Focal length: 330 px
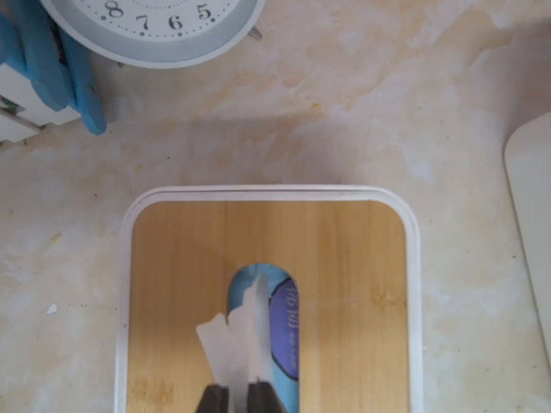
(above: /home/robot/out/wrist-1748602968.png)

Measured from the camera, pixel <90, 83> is 0.188 m away.
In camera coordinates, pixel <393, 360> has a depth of 0.131 m.
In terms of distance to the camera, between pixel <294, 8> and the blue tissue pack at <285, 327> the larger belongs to pixel <294, 8>.
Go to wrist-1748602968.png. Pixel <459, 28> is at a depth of 0.212 m.
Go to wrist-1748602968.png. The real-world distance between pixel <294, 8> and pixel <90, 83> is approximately 0.131 m.
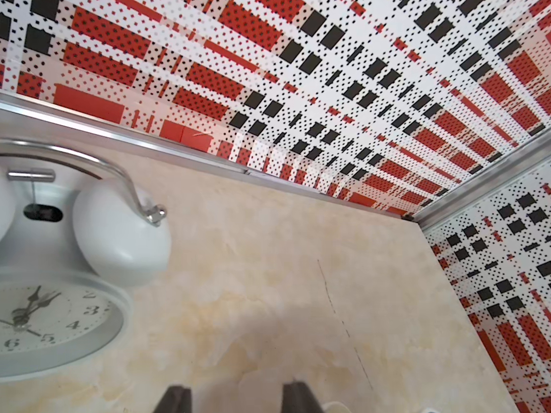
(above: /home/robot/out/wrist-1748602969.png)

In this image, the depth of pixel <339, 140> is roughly 0.518 m.
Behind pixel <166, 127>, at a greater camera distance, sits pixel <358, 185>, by 0.221 m.
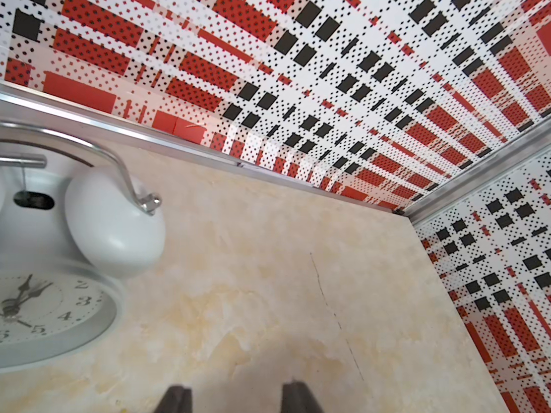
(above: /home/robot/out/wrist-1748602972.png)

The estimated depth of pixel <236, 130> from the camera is 0.452 m.
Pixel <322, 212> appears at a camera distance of 0.515 m.
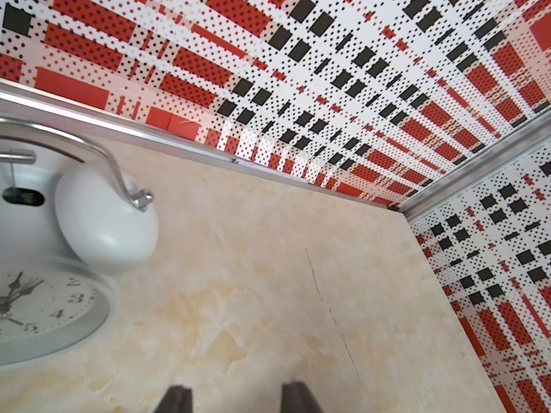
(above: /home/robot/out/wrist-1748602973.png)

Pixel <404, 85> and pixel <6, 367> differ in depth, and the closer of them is pixel <6, 367>.
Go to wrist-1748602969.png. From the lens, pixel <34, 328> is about 0.156 m away.
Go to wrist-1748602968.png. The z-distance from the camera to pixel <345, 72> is 0.208 m.
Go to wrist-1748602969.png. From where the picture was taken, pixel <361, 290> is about 0.468 m away.
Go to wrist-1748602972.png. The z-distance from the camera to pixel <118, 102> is 0.354 m.
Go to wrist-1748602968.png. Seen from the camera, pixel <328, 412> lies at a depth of 0.128 m.
